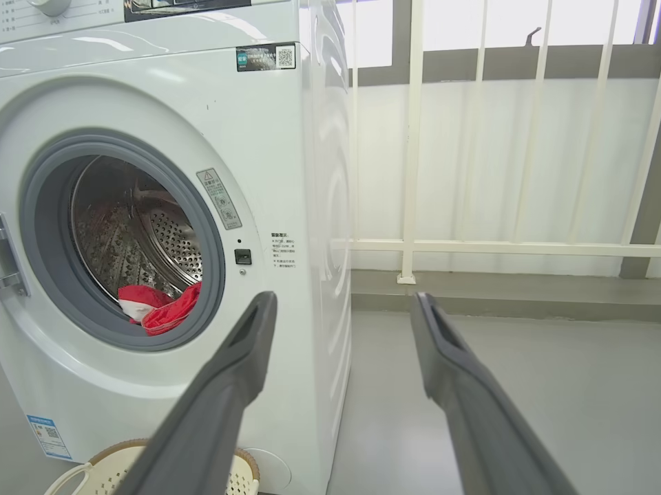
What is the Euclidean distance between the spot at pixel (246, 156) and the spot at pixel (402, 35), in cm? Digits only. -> 96.1
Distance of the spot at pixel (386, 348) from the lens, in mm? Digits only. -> 1004
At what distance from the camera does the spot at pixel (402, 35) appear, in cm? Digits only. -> 107.7
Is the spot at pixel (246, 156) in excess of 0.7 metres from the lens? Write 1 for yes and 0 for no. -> 0
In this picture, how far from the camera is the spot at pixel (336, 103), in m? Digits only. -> 0.536
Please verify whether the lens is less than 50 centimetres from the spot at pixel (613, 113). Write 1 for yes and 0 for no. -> 0
